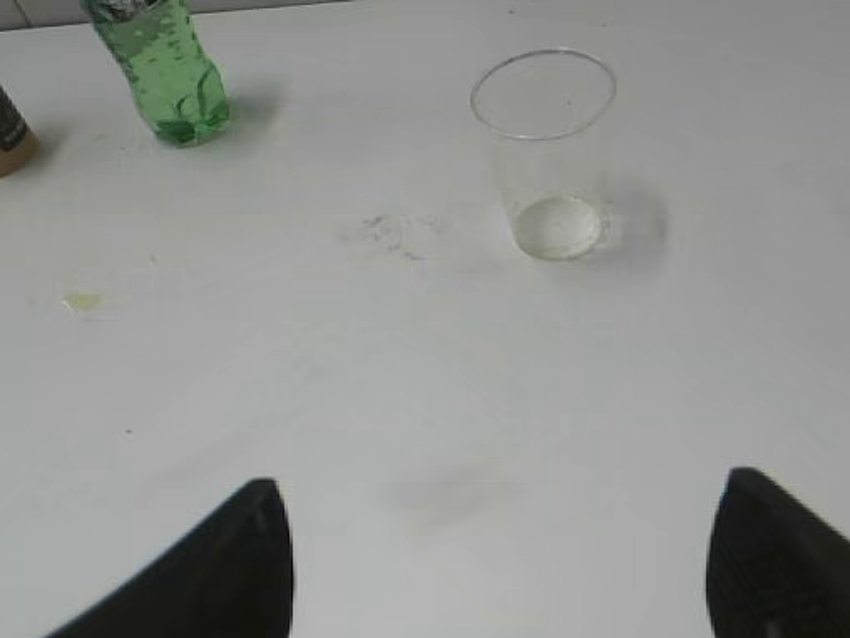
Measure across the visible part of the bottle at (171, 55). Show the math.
Actual size ≈ 5.0 cm
Edges: (127, 78), (197, 43)
Size in the image = √((197 − 127)² + (78 − 43)²) = 78 px
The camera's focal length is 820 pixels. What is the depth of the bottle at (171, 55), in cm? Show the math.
Distance = focal length × actual size ÷ size in the image = 820 × 5.0 ÷ 78 = 52.6 cm
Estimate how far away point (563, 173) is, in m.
0.418
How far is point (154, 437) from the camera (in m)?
0.421
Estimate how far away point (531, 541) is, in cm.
36.2
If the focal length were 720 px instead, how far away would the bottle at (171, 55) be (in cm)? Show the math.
Distance = focal length × actual size ÷ size in the image = 720 × 5.0 ÷ 78 = 46.2 cm
